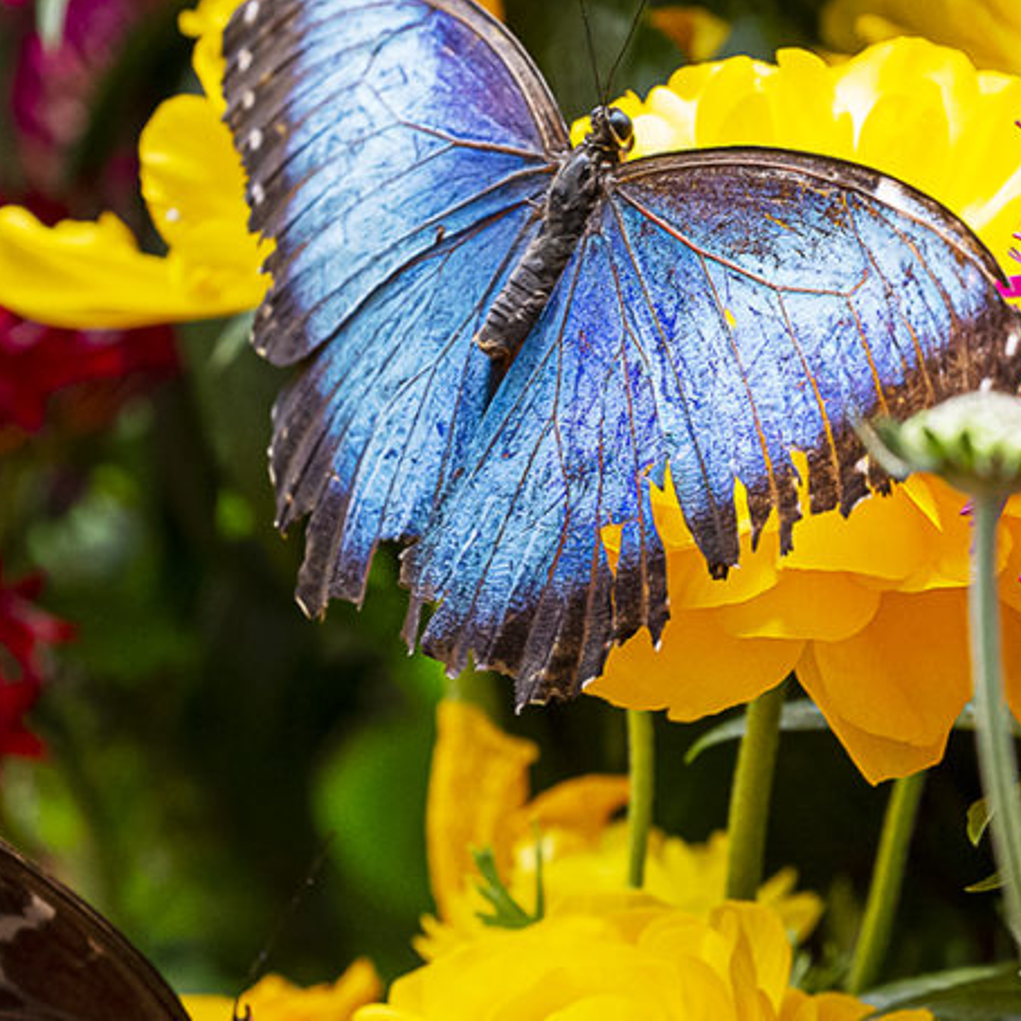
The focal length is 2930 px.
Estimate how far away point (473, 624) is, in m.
0.365
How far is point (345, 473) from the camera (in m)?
0.395
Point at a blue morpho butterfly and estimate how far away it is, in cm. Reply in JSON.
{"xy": [563, 327], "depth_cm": 38.0}
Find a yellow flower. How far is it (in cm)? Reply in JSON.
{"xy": [898, 536], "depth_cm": 35.8}
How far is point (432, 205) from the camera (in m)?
0.417
